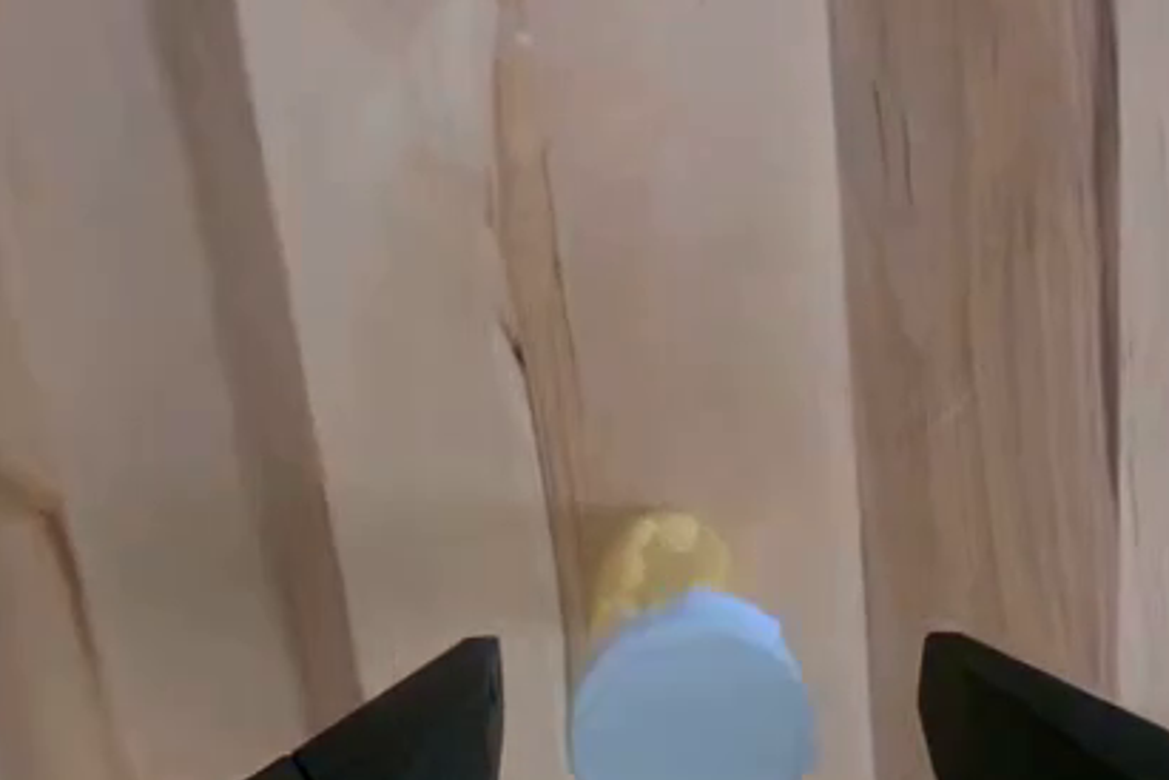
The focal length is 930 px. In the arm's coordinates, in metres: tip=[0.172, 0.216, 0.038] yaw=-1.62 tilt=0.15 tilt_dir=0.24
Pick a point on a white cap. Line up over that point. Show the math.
White cap: at (686, 698)
Going straight down, the gripper lands at: (727, 670)
Offset right in the picture ≈ -0.004 m
Offset up in the picture ≈ 0.003 m
Picture right, in the arm's axes = (cos(yaw), sin(yaw)) = (cos(-1.62), sin(-1.62)) = (-0.049, -0.999)
Picture up, in the arm's axes = (-sin(yaw), cos(yaw)) = (0.999, -0.049)
Move = offset right × picture right + offset up × picture up = -0.004 × (-0.049, -0.999) + 0.003 × (0.999, -0.049) = (0.003, 0.004) m
New position = tip + move = (0.172, 0.216) + (0.003, 0.004) = (0.175, 0.220) m
Length of the move = √(0.003² + 0.004²) = 0.005 m
Already lined up (within 0.02 m)? 0.005 < 0.02, so yes
